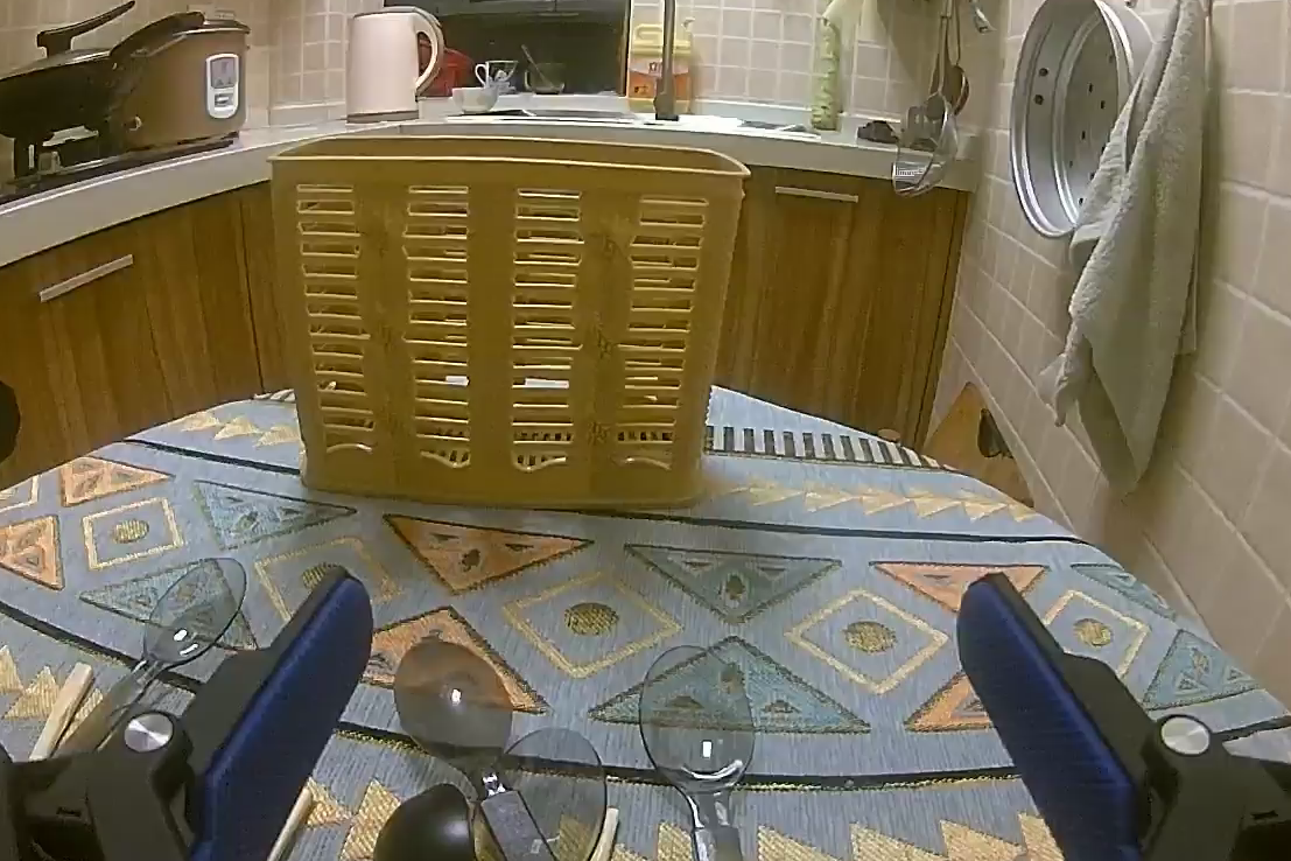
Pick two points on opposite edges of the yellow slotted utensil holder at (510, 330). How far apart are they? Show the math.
True span ~ 16.9 cm
Opposite edges: (497, 505), (511, 127)
Span in the image = sqrt((511 - 497)**2 + (505 - 127)**2) = 378 px
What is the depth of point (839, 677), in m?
0.230
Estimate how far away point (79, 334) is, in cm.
57.6
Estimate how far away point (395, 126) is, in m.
1.190
